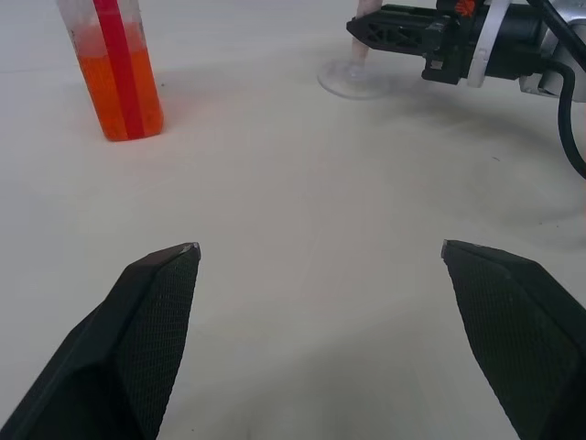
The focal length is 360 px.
* **depth gap point (339, 79) vs point (187, 126) (inches):** 2.5
* **distance point (556, 229) to point (531, 344) (inches):** 8.0
* **point (531, 344) distance from lens (inches):** 2.6
* **Euclidean distance point (187, 126) to point (476, 307) (inches):** 9.1
